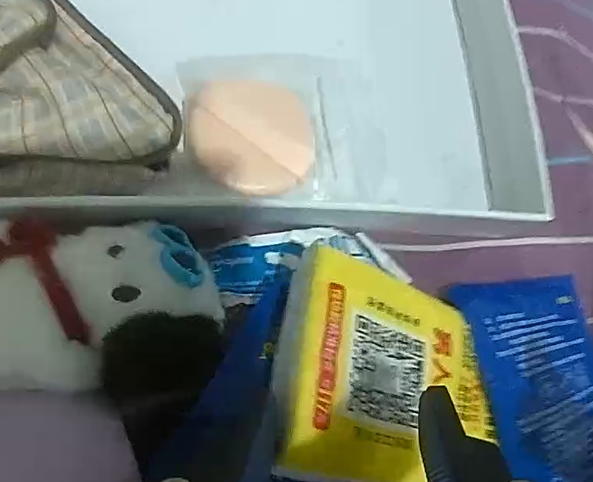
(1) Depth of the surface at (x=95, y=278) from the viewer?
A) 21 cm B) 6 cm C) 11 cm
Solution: C
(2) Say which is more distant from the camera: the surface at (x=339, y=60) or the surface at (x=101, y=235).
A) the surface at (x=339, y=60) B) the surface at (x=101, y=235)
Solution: A
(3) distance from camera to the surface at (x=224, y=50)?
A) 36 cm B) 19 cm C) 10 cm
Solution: B
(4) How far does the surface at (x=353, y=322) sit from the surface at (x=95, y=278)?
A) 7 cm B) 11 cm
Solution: A
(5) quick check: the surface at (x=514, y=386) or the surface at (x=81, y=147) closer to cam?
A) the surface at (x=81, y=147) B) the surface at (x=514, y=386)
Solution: A
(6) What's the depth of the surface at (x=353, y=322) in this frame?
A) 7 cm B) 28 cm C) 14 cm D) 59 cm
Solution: C
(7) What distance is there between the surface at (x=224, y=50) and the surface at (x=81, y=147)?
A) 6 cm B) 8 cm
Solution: B
